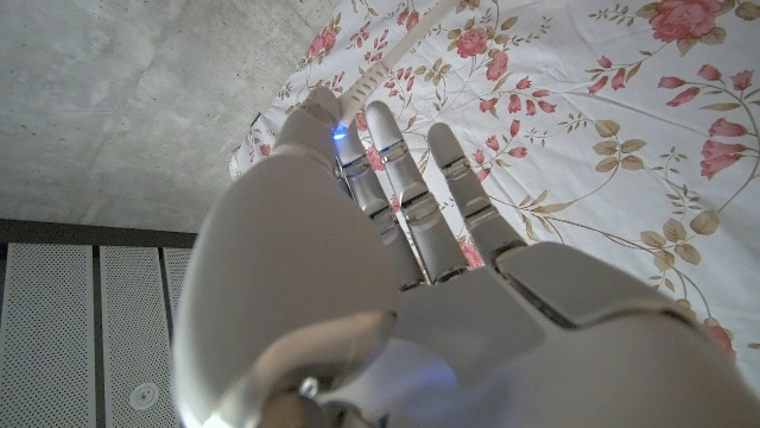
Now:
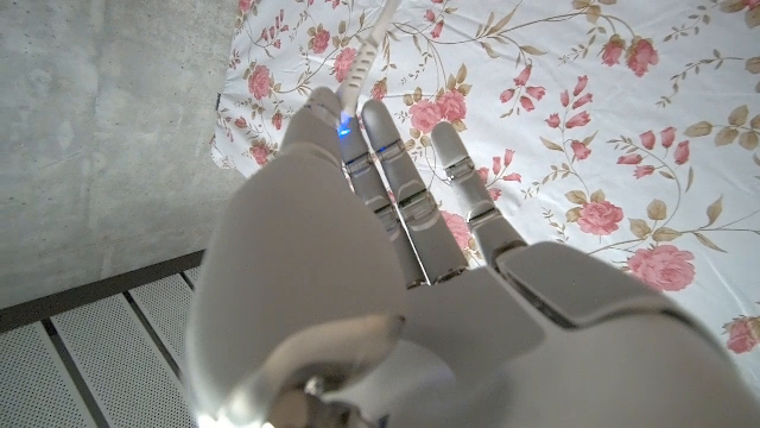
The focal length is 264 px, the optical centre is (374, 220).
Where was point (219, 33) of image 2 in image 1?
[285, 60]
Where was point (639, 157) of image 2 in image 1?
out of view
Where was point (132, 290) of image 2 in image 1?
[103, 247]
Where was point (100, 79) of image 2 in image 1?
[155, 57]
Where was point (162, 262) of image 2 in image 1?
[147, 230]
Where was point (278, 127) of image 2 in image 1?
hidden
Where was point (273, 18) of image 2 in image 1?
[333, 75]
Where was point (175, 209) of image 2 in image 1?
[180, 189]
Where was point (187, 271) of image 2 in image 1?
[166, 249]
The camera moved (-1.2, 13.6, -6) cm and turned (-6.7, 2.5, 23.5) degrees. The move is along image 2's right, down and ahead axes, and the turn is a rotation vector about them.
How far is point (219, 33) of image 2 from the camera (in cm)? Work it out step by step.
Same point in image 1: (285, 60)
Lens distortion: small, but non-square pixels can throw off triangulation
Depth by eye: about 81.3 cm
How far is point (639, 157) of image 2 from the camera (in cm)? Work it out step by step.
Same point in image 1: out of view, so can't triangulate
Depth by eye: about 34.8 cm
